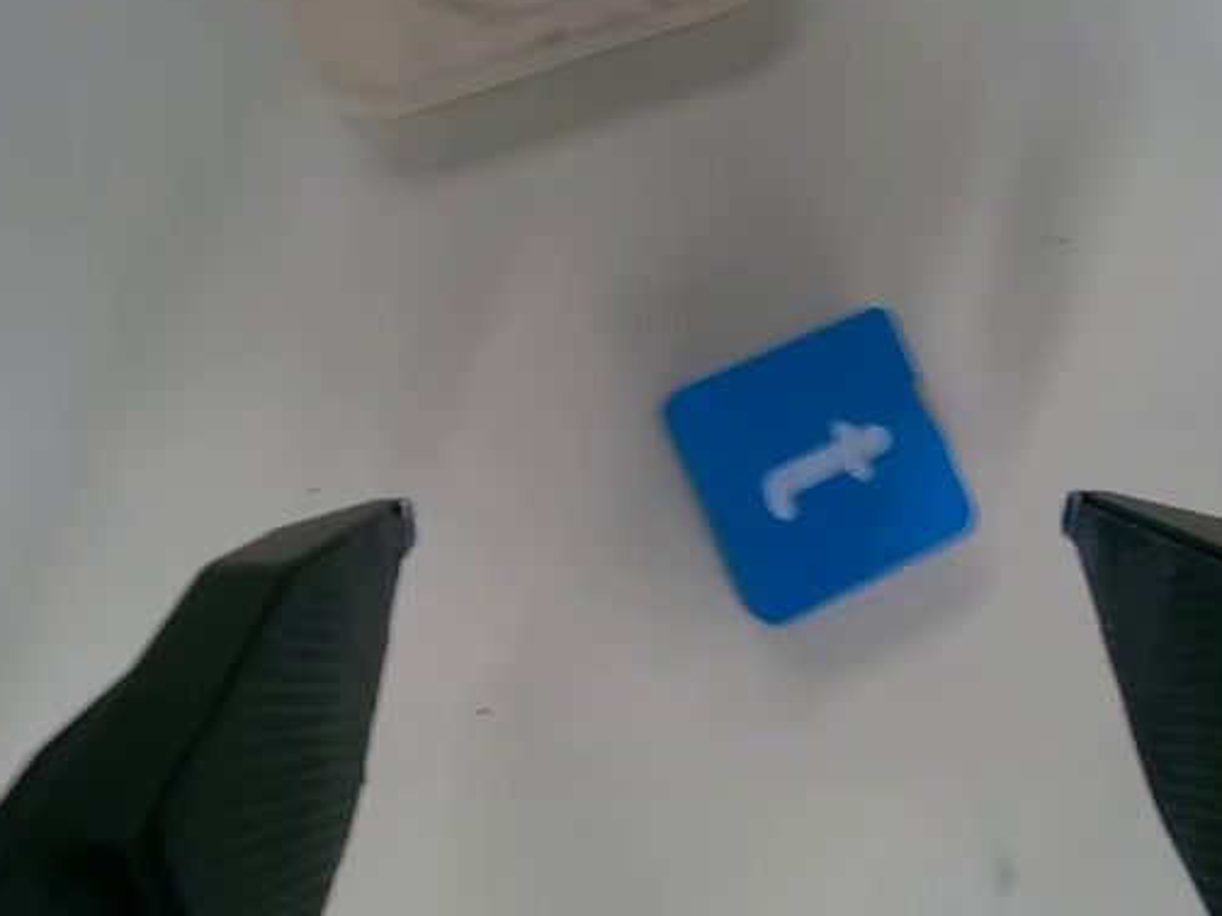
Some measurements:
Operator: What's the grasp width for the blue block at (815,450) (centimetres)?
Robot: About 3.3cm, judging by the image.
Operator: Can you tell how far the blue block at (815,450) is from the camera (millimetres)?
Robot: It's 128mm away.
